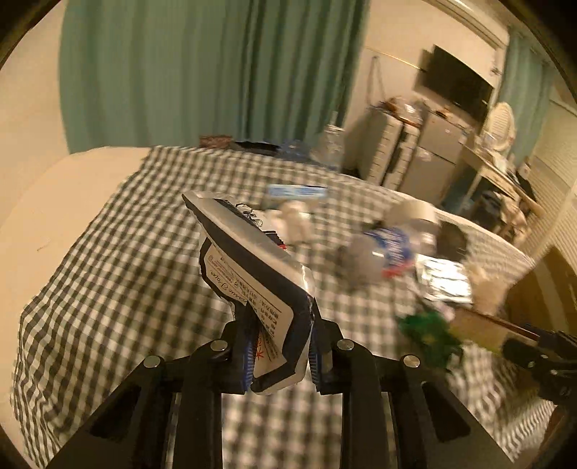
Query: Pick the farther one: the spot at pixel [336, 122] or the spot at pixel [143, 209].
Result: spot at pixel [336, 122]
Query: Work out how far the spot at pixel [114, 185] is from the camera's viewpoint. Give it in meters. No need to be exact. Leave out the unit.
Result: 0.28
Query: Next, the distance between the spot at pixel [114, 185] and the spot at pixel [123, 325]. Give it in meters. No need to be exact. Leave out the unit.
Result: 0.25
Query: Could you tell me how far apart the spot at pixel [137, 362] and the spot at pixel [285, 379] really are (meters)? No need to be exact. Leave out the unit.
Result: 0.14
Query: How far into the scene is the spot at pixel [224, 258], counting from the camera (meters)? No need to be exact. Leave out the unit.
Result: 0.11
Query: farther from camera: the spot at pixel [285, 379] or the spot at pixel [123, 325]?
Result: spot at pixel [123, 325]
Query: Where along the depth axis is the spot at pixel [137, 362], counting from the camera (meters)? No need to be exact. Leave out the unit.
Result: 0.15
